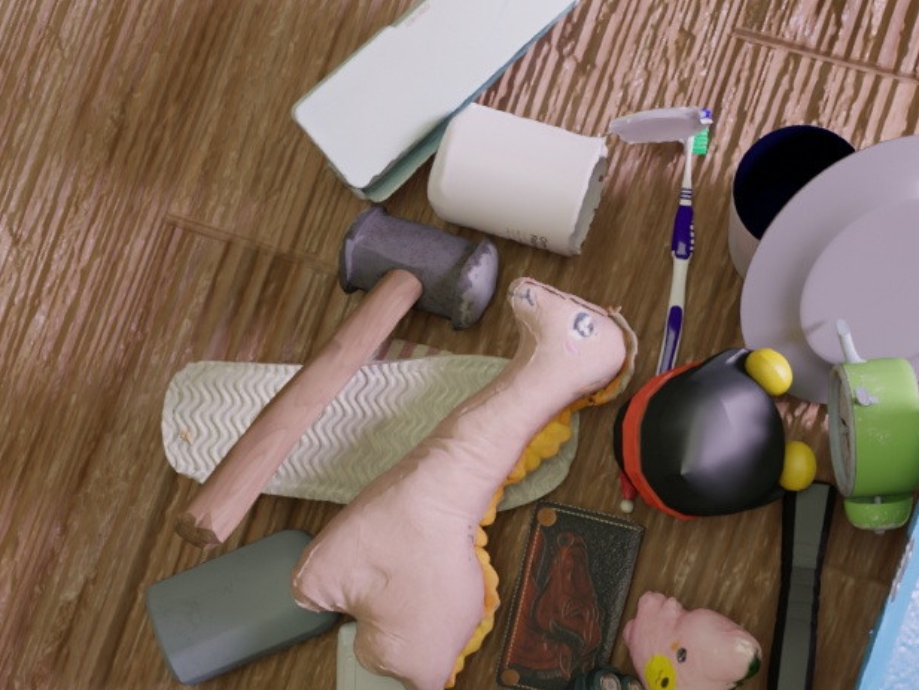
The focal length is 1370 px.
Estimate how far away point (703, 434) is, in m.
0.781
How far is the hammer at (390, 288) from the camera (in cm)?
79.3
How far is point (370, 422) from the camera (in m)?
0.854
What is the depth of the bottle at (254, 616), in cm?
88.4
